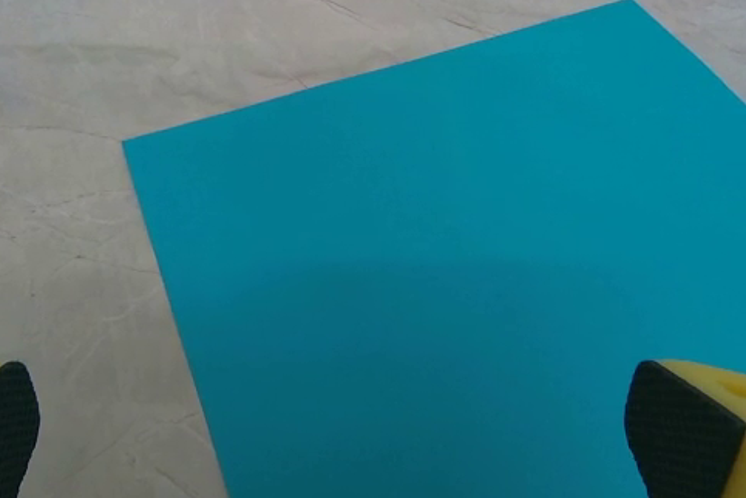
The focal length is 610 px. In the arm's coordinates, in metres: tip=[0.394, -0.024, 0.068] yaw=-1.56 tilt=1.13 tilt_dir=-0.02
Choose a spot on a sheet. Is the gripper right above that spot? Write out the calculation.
Sheet: at (487, 288)
Spot straight below the gripper: (313, 471)
Error right in the picture: about 0.046 m
Error up in the picture: about 0.044 m
Picture right, in the arm's axes = (cos(yaw), sin(yaw)) = (cos(-1.56), sin(-1.56)) = (0.011, -1.000)
Picture up, in the arm's axes = (-sin(yaw), cos(yaw)) = (1.000, 0.011)
Move = error right * picture right + error up * picture up = 0.046 * (0.011, -1.000) + 0.044 * (1.000, 0.011) = (0.045, -0.046) m
Target = tip + move = (0.394, -0.024) + (0.045, -0.046) = (0.439, -0.070) m
Length of the move = sqrt(0.045^2 + (-0.046)^2) = 0.064 m
Lined up (within 0.02 m)? 0.064 >= 0.02, so no
